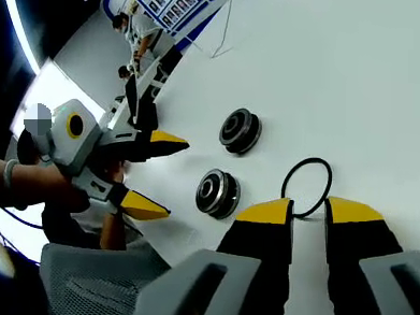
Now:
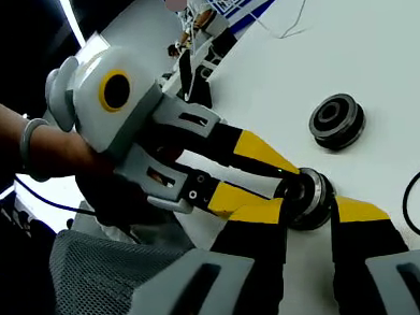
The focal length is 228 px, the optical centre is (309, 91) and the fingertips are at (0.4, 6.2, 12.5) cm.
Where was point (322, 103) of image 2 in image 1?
[228, 118]
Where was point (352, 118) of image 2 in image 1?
[247, 127]
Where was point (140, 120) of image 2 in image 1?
[90, 146]
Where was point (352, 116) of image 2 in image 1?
[247, 125]
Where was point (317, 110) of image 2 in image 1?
[224, 123]
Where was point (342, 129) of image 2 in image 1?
[239, 136]
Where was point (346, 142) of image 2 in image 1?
[246, 147]
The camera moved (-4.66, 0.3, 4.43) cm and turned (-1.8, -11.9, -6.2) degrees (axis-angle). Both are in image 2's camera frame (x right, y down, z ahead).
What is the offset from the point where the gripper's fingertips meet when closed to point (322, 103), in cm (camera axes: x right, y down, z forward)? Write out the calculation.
Match in image 1: (228, 118)
Lens distortion: too large to triangulate
Depth by eye ≈ 18.5 cm
Right of the camera = (x - centre x) * depth / focal length = (322 - 309) * 18.5 / 228 = 1.1 cm
Down from the camera = (y - centre y) * depth / focal length = (103 - 91) * 18.5 / 228 = 1.0 cm
Offset = (right, down, depth) - fingertips = (1.1, 1.0, 18.5) - (0.4, 6.2, 12.5) = (0.7, -5.2, 6.0) cm
Would the fingertips close on that exact spot? no
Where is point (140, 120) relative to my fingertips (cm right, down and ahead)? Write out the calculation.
Match in image 1: (90, 146)
Lens distortion: too large to triangulate
Depth by eye ≈ 13.7 cm
Right of the camera ≈ -12.8 cm
Down from the camera ≈ 2.2 cm
Offset = (right, down, depth) - fingertips = (-12.8, 2.2, 13.7) - (0.4, 6.2, 12.5) = (-13.2, -4.0, 1.2) cm
Would the fingertips close on that exact spot? no
